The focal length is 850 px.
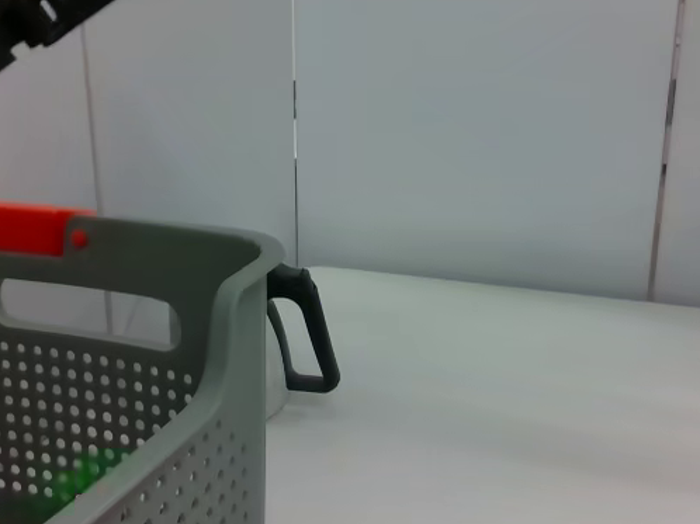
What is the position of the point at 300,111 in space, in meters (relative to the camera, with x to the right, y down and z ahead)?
(-0.056, -0.168, 0.952)

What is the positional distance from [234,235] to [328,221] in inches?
24.10

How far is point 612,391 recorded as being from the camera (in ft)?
2.178

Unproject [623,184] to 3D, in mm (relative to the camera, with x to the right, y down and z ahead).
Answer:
(269, -76, 861)

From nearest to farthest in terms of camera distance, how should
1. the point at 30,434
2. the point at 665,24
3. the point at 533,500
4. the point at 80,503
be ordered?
1. the point at 80,503
2. the point at 30,434
3. the point at 533,500
4. the point at 665,24

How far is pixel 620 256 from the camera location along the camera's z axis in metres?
0.880

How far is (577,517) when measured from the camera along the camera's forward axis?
1.637 feet

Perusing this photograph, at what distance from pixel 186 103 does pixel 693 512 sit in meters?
0.584

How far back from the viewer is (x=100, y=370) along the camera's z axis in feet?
1.390

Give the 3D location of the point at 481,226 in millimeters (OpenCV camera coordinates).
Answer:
(140, -38, 921)

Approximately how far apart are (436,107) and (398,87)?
0.150 feet

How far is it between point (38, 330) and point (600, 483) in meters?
0.342

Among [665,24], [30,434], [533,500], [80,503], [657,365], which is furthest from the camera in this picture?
[665,24]

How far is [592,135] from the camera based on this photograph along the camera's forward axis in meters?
0.858

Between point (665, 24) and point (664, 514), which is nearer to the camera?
point (664, 514)

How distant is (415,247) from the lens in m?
0.954

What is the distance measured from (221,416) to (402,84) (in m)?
0.653

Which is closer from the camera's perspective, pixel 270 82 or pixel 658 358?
pixel 658 358

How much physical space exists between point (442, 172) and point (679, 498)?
0.471 meters

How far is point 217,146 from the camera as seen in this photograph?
90.6 centimetres

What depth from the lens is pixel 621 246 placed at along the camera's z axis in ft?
2.879

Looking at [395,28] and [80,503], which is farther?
[395,28]

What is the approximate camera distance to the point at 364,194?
37.66 inches
